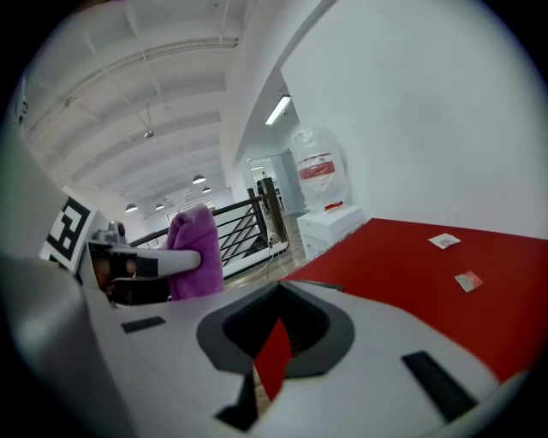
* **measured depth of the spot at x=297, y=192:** 494.5 centimeters
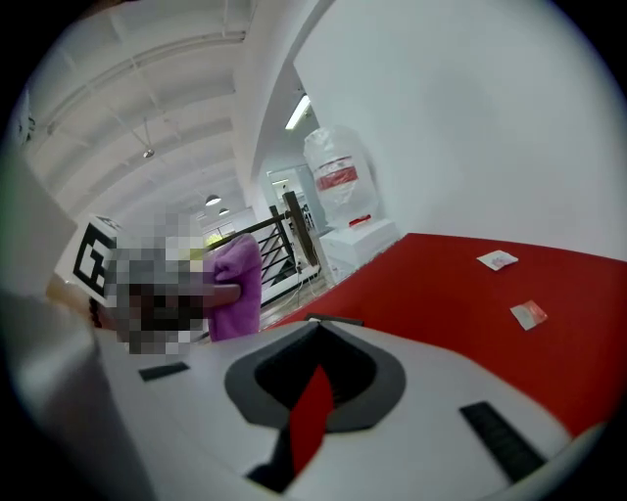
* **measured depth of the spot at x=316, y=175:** 61.5 centimeters
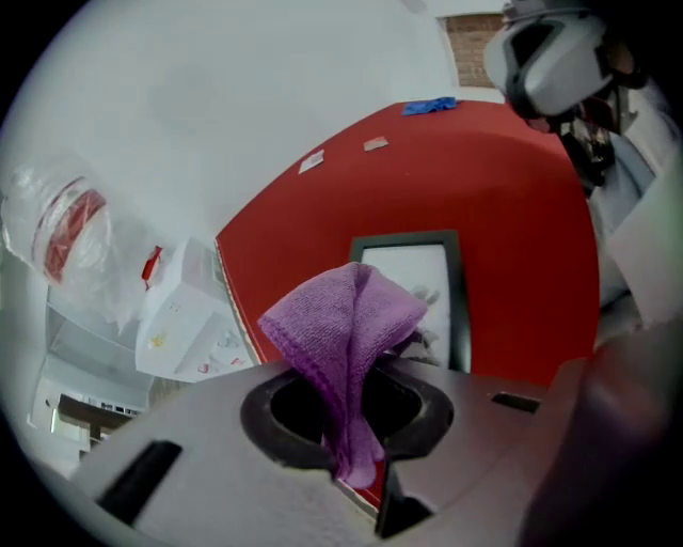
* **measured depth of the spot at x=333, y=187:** 30.7 centimeters
